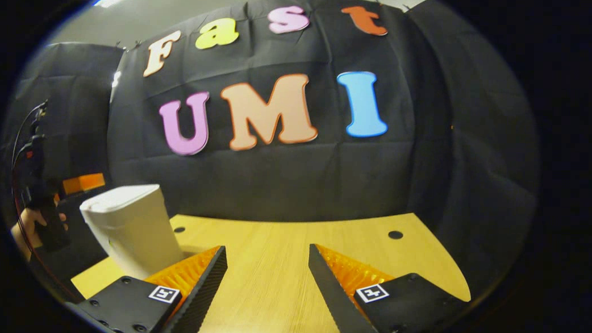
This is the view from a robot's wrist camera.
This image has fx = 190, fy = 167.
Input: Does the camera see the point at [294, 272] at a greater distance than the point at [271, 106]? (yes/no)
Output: No
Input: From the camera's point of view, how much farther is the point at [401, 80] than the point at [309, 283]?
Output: That's about 22 centimeters.
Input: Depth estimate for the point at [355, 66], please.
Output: Approximately 59 centimeters.
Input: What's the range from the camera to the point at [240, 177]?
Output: 72 centimeters from the camera.
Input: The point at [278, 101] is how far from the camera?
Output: About 65 centimeters from the camera.
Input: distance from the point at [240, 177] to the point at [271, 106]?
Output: Approximately 33 centimeters.
